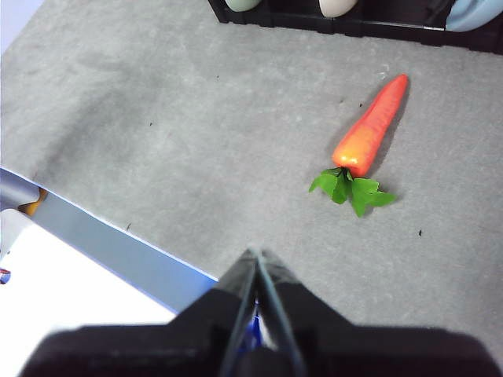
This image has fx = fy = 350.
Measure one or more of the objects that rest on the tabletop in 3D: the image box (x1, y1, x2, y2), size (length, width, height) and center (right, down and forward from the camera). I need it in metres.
orange toy carrot: [310, 75, 408, 217], [0.171, 0.070, 0.046], [0.139, -0.052, 0.372] m

